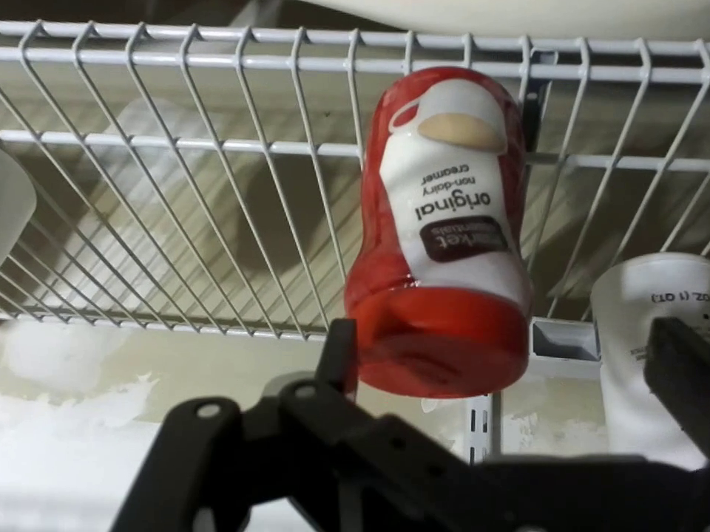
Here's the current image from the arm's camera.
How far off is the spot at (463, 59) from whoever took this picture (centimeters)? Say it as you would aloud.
twenty-four centimetres
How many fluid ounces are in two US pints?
32 US fluid ounces
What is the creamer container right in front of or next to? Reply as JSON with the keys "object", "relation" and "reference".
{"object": "creamer container", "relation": "in front of", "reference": "white wire rack"}
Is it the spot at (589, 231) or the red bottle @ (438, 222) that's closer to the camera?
the red bottle @ (438, 222)
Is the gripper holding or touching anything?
The gripper's jaws are spread apart and do not seem to be holding anything, though one finger is so close to the red lid that it's unclear whether it touches it.
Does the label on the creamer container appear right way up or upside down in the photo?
The label appears upside down.
